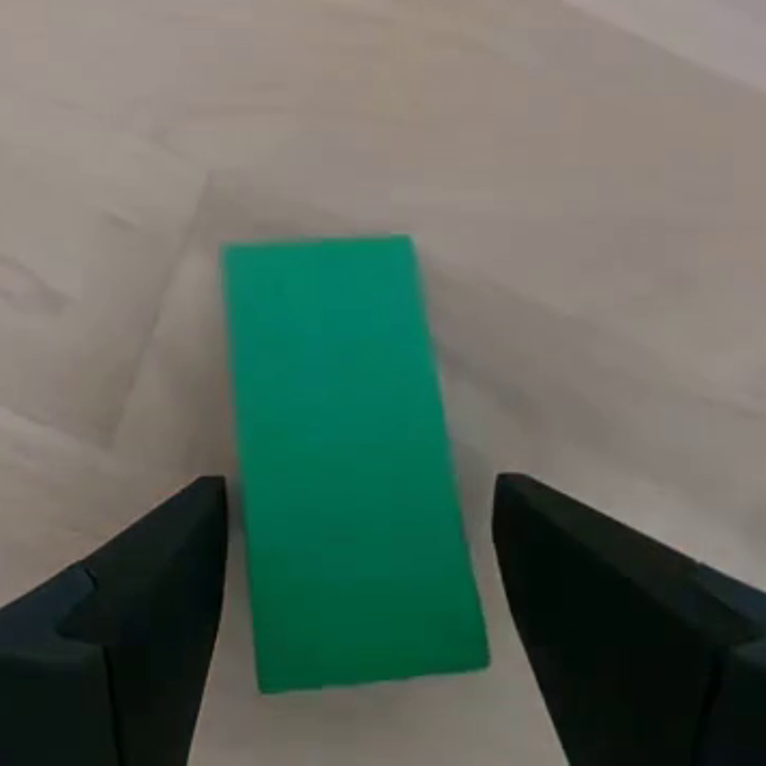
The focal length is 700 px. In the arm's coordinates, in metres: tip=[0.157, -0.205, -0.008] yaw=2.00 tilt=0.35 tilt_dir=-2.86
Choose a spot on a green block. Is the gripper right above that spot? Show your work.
Green block: pixel (348, 453)
Going straight down, the gripper lands at: (354, 503)
Gap right in the picture ≈ -0.003 m
Gap up in the picture ≈ 0.009 m
Picture right, in the arm's axes = (cos(yaw), sin(yaw)) = (cos(2.00), sin(2.00)) = (-0.416, 0.909)
Picture up, in the arm's axes = (-sin(yaw), cos(yaw)) = (-0.909, -0.416)
Move = gap right × picture right + gap up × picture up = -0.003 × (-0.416, 0.909) + 0.009 × (-0.909, -0.416) = (-0.007, -0.006) m
Goal = tip + move = (0.157, -0.205) + (-0.007, -0.006) = (0.150, -0.211) m
Length of the move = √((-0.007)² + (-0.006)²) = 0.009 m
Lined up (within 0.02 m)? 0.009 < 0.02, so yes
